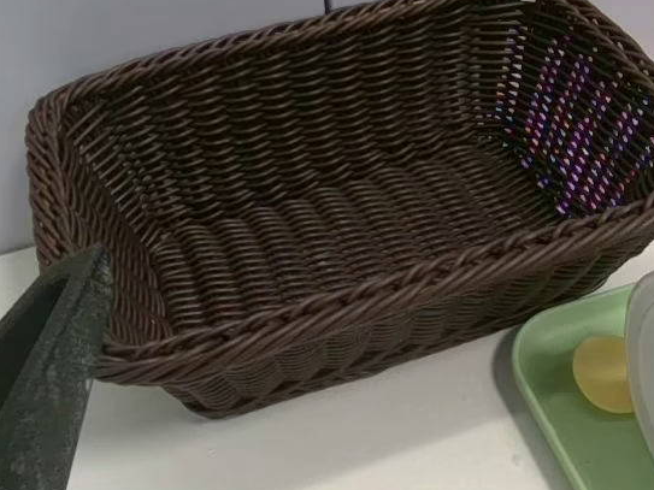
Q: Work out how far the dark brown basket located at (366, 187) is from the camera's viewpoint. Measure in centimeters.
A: Somewhere near 47.6 cm.
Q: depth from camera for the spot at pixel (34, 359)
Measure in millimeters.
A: Around 92 mm.
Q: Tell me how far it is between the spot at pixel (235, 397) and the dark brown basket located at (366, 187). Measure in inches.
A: About 6.6 in apart.
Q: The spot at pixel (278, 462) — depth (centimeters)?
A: Roughly 36.4 cm from the viewpoint.
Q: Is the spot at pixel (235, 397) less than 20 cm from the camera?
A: no
